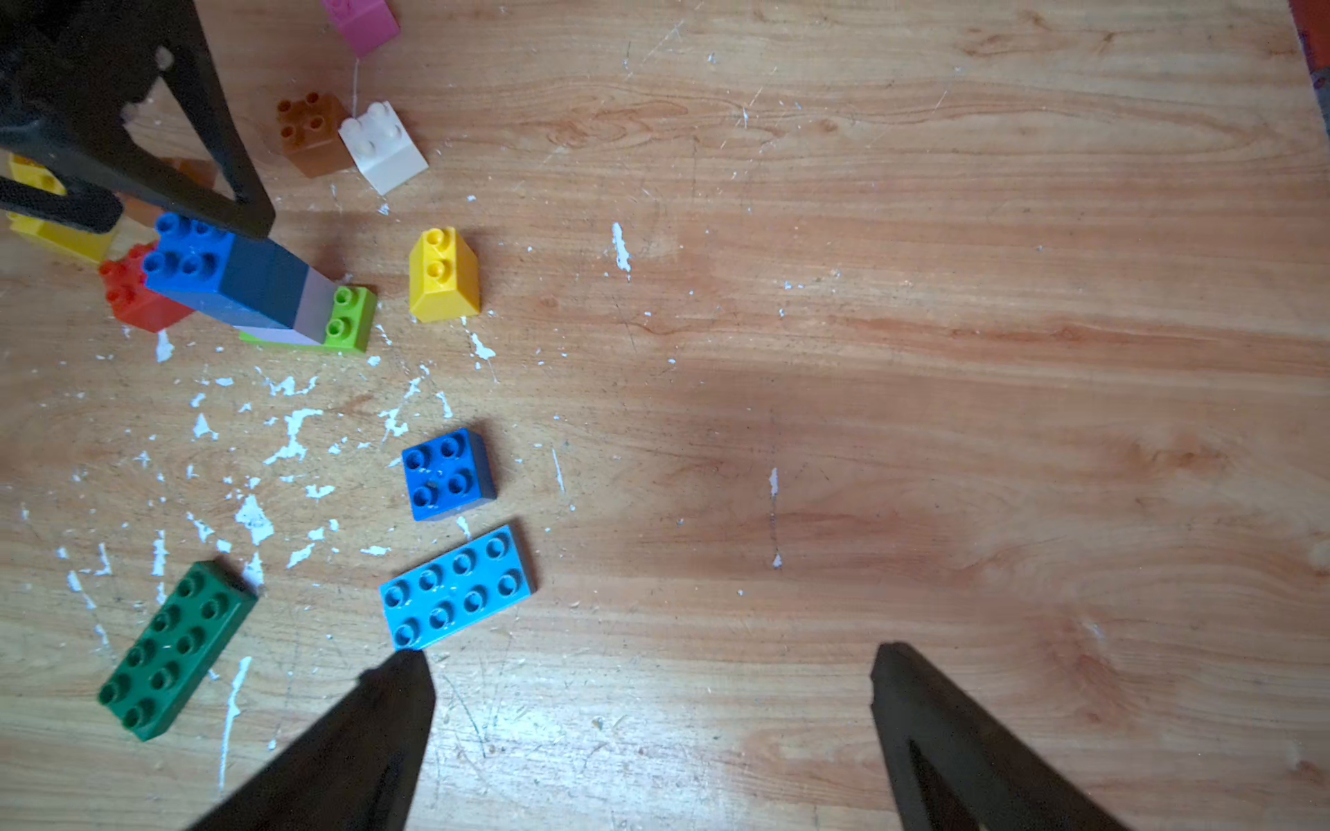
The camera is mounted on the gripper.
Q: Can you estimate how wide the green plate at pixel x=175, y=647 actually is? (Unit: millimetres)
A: Probably around 32 mm.
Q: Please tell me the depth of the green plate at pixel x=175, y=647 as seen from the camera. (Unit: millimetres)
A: The depth is 207 mm.
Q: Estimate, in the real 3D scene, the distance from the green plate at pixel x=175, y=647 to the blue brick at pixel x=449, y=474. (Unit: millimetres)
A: I'd say 139 mm.
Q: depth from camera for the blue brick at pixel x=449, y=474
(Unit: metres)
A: 0.213 m.
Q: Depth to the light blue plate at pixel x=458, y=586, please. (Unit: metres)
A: 0.211 m, roughly.
